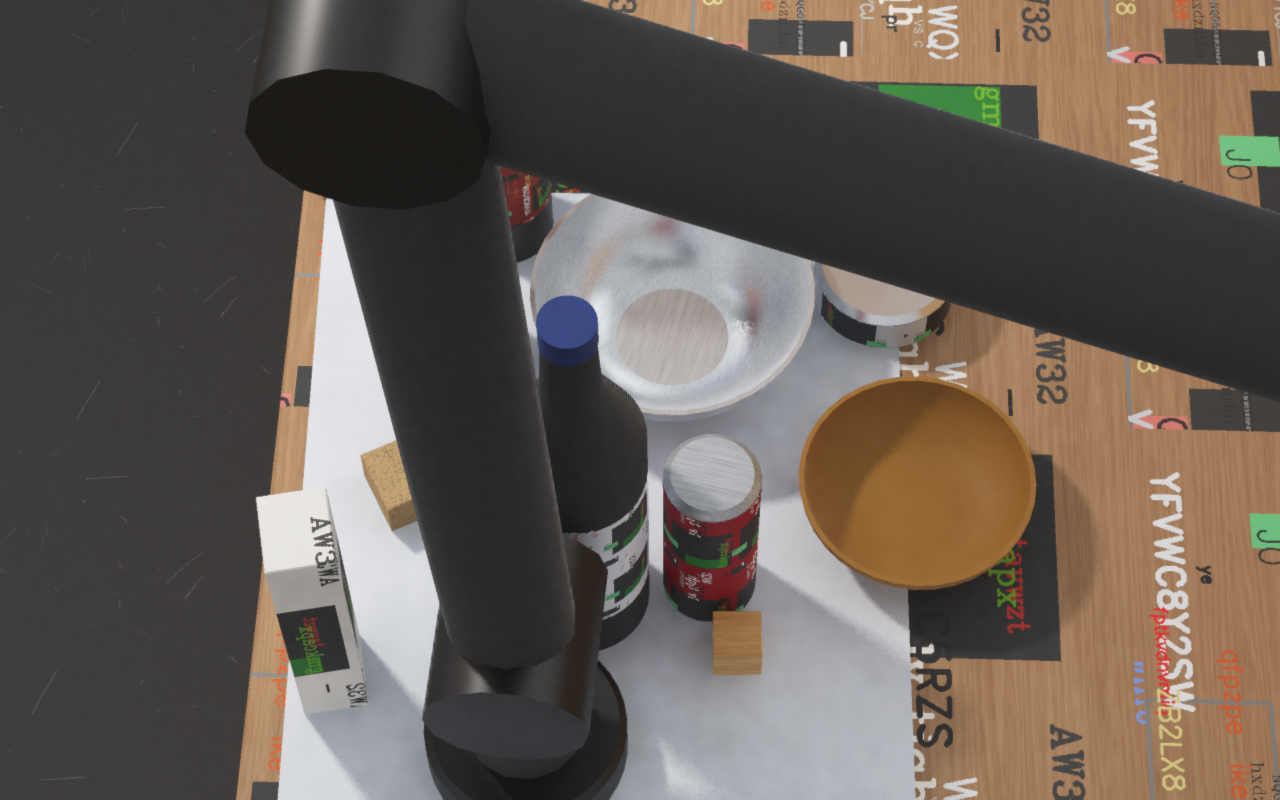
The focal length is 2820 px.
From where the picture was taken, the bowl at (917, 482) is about 1.65 meters away.
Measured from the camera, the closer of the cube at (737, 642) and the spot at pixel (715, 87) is the spot at pixel (715, 87).
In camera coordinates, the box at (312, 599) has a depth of 1.46 meters.
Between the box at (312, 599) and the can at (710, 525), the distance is 0.21 meters.
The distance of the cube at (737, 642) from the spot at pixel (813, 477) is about 0.12 meters.
